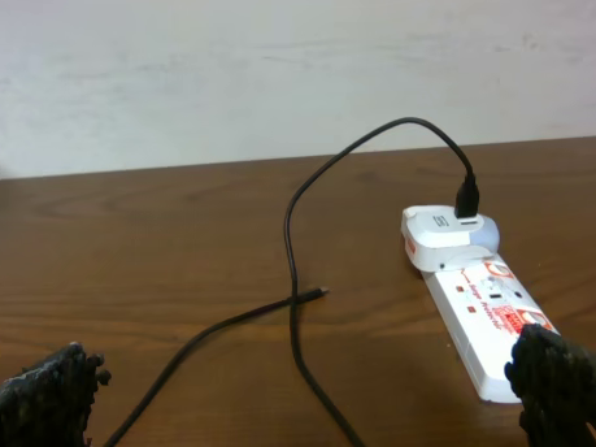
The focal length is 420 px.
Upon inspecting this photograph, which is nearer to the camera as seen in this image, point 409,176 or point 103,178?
point 409,176

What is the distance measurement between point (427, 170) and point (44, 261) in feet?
1.50

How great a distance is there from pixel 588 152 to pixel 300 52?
400mm

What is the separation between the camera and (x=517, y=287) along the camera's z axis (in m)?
0.31

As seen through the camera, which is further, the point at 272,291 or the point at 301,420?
the point at 272,291

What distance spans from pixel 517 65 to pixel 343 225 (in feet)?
1.10

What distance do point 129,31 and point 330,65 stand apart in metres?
0.26

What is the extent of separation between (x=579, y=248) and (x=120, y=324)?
41.0 cm

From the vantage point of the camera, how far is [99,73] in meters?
0.54

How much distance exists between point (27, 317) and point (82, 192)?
0.802 feet

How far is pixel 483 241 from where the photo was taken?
330mm

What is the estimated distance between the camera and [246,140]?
0.60 meters

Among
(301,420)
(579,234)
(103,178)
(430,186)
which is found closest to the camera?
(301,420)

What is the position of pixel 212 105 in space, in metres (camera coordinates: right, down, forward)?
(-0.117, -0.160, 0.571)

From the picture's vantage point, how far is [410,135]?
1.976ft

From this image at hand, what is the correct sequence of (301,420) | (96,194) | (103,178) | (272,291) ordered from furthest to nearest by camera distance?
(103,178) → (96,194) → (272,291) → (301,420)

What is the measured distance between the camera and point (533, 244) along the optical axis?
397mm

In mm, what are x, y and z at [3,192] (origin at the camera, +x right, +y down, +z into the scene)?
(-416, -43, 580)

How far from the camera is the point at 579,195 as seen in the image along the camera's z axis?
0.47m

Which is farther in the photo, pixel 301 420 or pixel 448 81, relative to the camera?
pixel 448 81

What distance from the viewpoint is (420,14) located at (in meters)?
0.52

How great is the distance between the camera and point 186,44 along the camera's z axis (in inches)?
20.92

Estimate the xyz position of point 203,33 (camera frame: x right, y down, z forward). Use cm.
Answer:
(-12.0, -24.0, 52.6)
